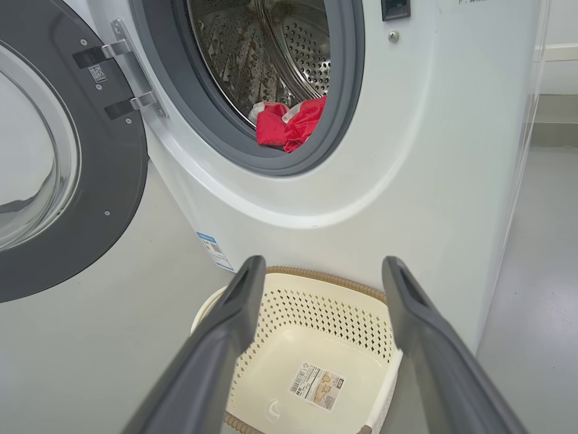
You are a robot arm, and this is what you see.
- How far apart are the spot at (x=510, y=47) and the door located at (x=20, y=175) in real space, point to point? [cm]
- 56.7 cm
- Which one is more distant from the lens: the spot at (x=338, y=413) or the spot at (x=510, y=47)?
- the spot at (x=338, y=413)
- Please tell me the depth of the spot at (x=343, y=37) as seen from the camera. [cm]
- 26.8 cm
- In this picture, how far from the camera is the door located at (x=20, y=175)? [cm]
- 42.6 cm
